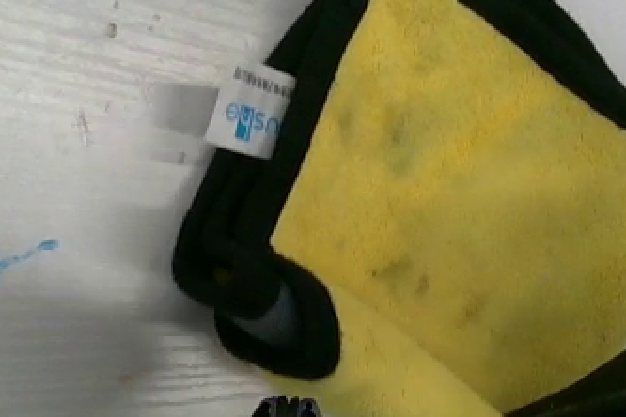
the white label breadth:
1.6 cm
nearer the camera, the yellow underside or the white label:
the white label
